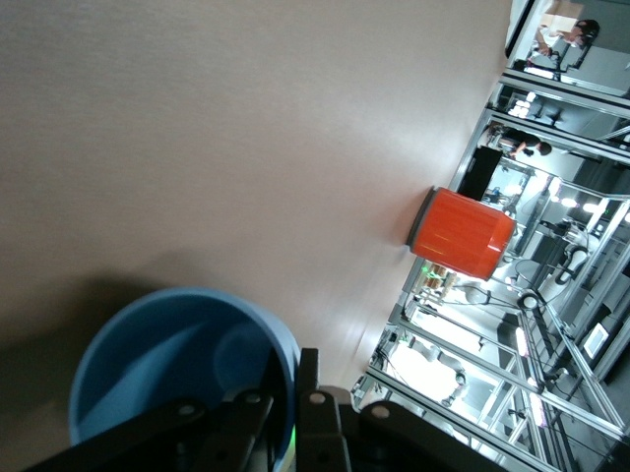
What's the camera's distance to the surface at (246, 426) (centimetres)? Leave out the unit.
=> 10.5
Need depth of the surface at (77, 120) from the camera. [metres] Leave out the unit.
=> 0.103
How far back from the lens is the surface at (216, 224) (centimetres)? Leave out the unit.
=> 18.3
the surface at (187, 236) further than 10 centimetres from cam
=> Yep
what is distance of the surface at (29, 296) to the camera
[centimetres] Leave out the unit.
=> 11.2
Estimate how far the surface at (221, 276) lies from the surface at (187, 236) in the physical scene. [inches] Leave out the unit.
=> 1.9
